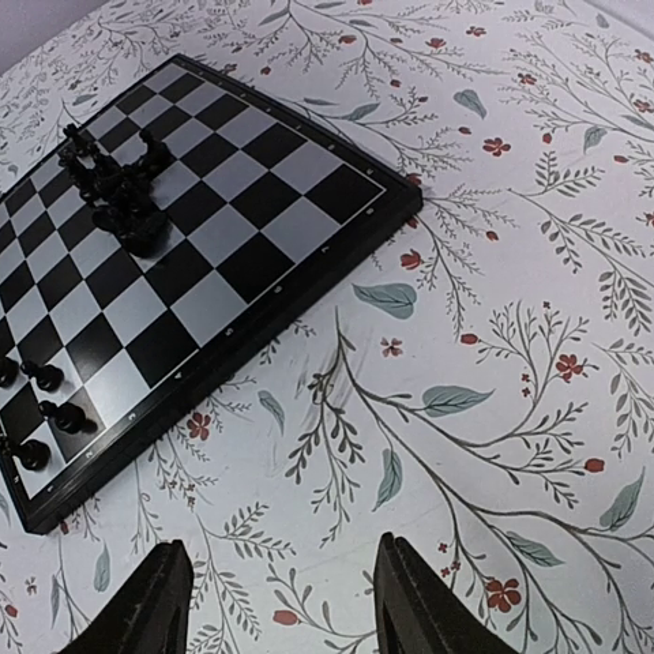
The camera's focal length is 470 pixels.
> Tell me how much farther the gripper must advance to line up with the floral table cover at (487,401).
Roughly 9.6 cm.
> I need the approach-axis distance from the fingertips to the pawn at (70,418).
Roughly 12.1 cm.
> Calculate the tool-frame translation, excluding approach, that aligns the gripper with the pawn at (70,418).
10.8 cm left and 5.4 cm down.
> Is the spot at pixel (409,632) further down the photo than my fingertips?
Yes.
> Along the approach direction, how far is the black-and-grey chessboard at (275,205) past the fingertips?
Roughly 19.4 cm.
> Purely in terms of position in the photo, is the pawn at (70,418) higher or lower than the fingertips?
Higher.
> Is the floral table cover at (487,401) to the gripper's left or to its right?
Right.
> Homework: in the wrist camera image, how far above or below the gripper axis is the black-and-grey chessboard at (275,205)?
4.0 cm up.
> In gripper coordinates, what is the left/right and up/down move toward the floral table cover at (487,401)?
9.5 cm right and 2.6 cm down.
